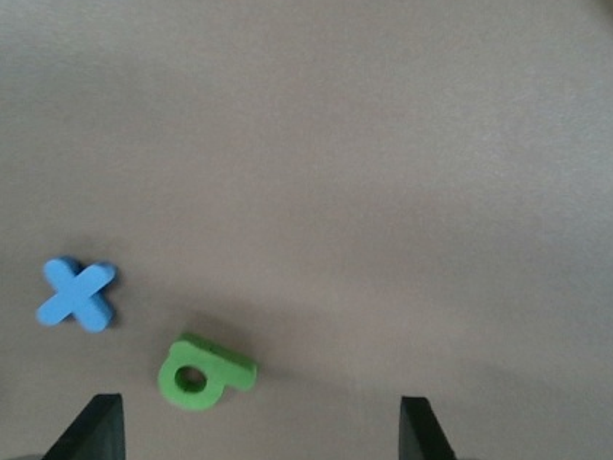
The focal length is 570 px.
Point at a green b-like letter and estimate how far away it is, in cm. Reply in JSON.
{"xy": [198, 369], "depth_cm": 20.7}
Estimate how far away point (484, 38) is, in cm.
18.8
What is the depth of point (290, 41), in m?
0.188
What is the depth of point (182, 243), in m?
0.200
